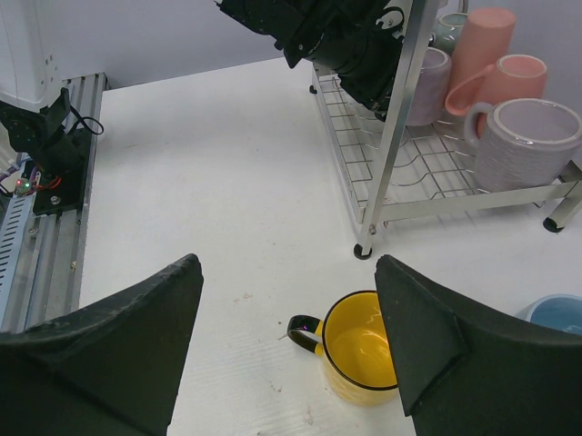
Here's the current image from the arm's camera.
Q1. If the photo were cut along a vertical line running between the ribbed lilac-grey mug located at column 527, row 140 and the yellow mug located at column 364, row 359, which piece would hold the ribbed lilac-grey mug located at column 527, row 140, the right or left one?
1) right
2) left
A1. 1) right

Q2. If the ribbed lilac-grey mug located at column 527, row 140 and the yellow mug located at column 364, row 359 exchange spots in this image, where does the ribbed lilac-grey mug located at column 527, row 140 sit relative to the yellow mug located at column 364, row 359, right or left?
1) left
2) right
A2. 1) left

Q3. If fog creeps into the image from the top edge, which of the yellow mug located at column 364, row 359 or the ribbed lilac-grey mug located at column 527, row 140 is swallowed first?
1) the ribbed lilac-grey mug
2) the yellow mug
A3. 1) the ribbed lilac-grey mug

